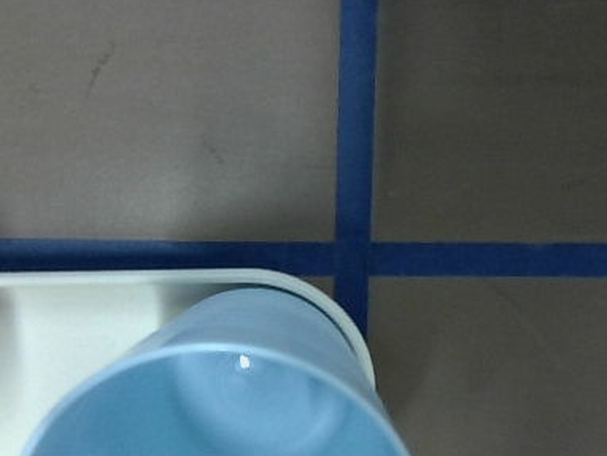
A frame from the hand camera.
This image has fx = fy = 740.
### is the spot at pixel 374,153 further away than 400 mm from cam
No

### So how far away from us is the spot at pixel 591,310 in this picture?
210 mm

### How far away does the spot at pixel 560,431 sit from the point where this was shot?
217 mm

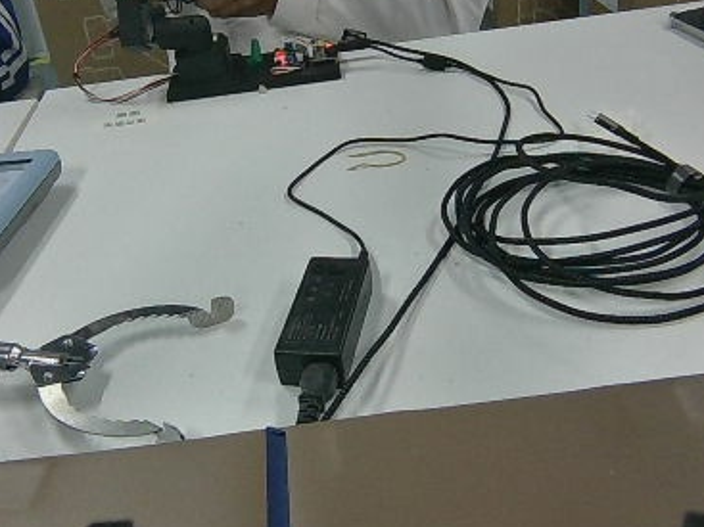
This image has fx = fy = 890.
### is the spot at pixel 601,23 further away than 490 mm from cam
Yes

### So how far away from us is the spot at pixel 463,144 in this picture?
825 mm

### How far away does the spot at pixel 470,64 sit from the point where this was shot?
967 mm

